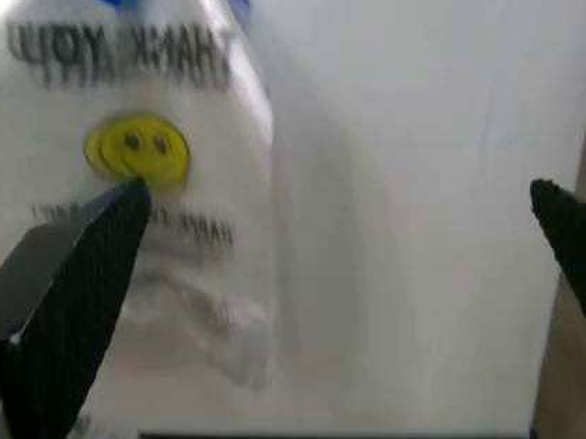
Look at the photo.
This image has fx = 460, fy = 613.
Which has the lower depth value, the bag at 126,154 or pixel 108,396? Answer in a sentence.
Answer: Of the bag at 126,154 and pixel 108,396, the shallower in depth is the bag at 126,154.
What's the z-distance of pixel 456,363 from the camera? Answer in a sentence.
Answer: The camera sees pixel 456,363 at a depth of 621 mm.
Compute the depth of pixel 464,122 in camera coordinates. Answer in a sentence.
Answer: From where the picture was taken, pixel 464,122 is about 521 mm away.
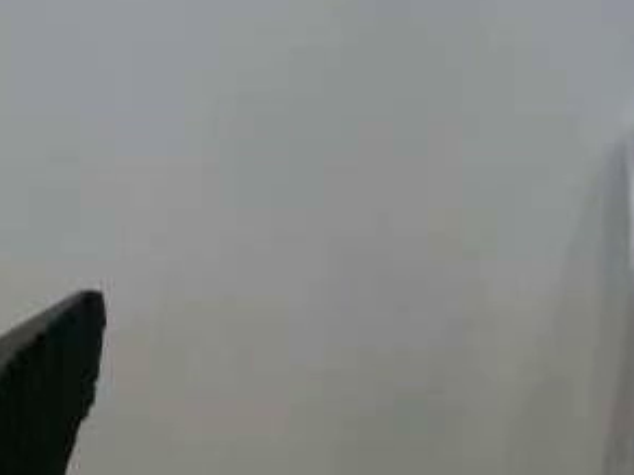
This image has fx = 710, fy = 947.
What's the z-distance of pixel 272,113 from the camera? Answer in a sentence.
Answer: The camera sees pixel 272,113 at a depth of 468 mm.
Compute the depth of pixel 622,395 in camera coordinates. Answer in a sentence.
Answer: From where the picture was taken, pixel 622,395 is about 425 mm away.
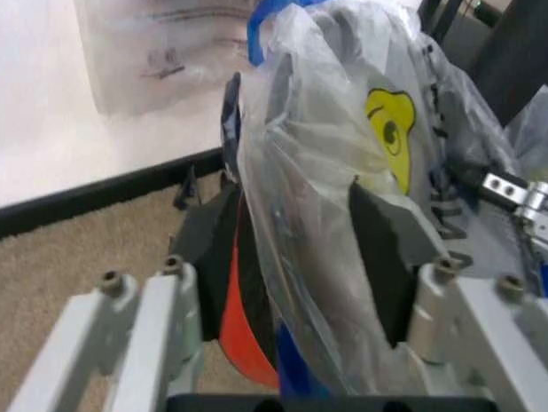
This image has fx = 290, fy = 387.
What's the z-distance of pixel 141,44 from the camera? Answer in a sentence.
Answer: The camera sees pixel 141,44 at a depth of 330 mm.
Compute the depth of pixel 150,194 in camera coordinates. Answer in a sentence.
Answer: From where the picture was taken, pixel 150,194 is about 556 mm away.
